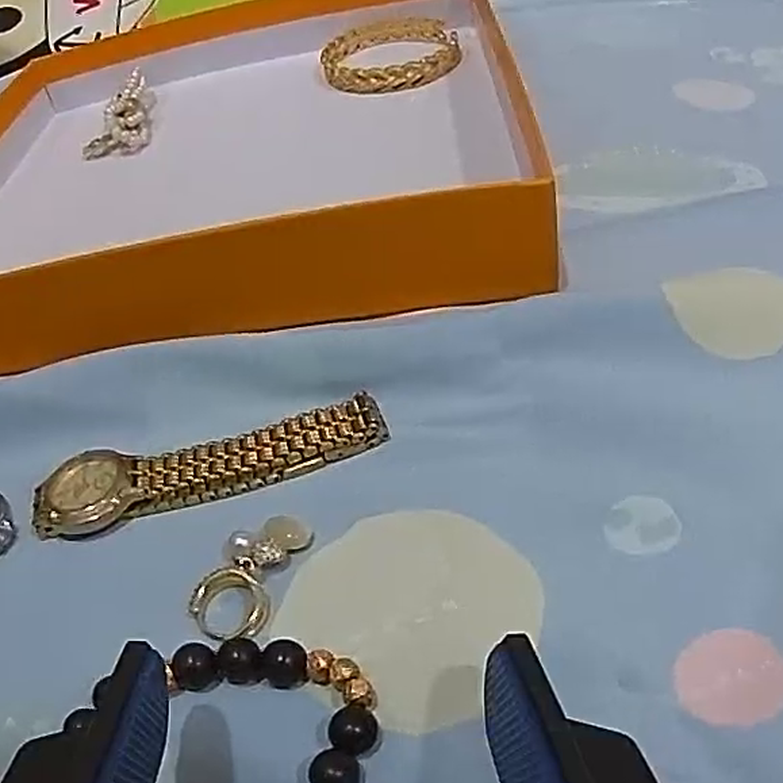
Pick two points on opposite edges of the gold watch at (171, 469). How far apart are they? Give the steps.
Actual size ~ 8.0 cm
Edge pixels: (32, 508), (380, 411)
Apparent size = sqrt((380 - 32)**2 + (508 - 411)**2) = 361 px
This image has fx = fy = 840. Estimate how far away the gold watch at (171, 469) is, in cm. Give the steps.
Distance = focal length * actual size / apparent size = 840 * 8.0 / 361 = 18.6 cm
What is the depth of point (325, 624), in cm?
14.8
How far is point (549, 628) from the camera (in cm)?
13.6
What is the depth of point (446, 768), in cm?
12.4
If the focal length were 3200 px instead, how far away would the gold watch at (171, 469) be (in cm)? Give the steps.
Distance = focal length * actual size / apparent size = 3200 * 8.0 / 361 = 70.9 cm
